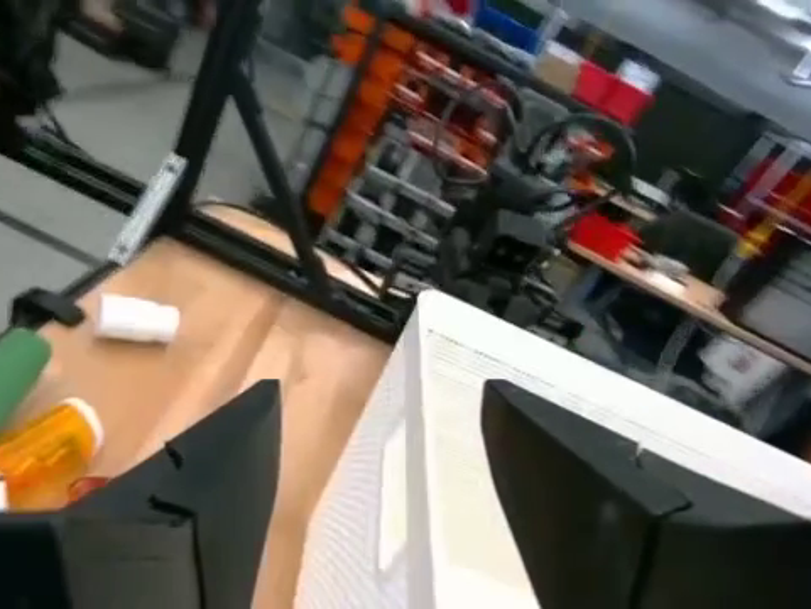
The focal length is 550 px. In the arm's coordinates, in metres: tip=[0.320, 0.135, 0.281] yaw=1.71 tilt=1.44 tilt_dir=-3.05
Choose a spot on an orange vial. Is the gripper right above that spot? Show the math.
Orange vial: at (41, 455)
Where the gripper would land: below the image
Gap right in the image: about -0.114 m
Gap up in the image: about 0.181 m
Image right, in the arm's axes = (cos(yaw), sin(yaw)) = (cos(1.71), sin(1.71)) = (-0.139, 0.990)
Image up, in the arm's axes = (-sin(yaw), cos(yaw)) = (-0.990, -0.139)
Move = gap right * image right + gap up * image up = -0.114 * (-0.139, 0.990) + 0.181 * (-0.990, -0.139) = (-0.163, -0.138) m
Target = tip + move = (0.320, 0.135) + (-0.163, -0.138) = (0.157, -0.003) m
Distance to move = sqrt((-0.163)^2 + (-0.138)^2) = 0.214 m
Lined up (within 0.02 m)? 0.214 >= 0.02, so no
